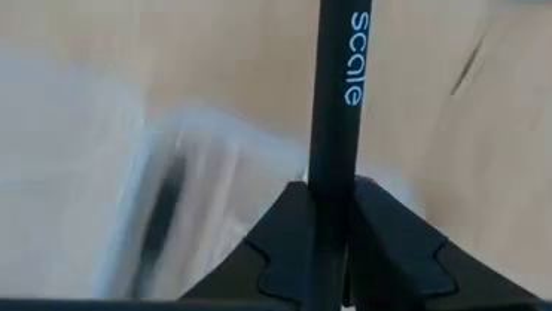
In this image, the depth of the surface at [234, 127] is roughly 24.0 cm.
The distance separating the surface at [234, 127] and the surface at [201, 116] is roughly 1.7 cm.
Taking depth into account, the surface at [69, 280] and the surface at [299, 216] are 21.7 cm apart.
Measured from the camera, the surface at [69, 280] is 26.0 cm away.
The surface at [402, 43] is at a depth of 23.1 cm.
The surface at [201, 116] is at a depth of 23.8 cm.
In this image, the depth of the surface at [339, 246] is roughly 9.7 cm.
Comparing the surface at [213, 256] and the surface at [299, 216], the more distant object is the surface at [213, 256].
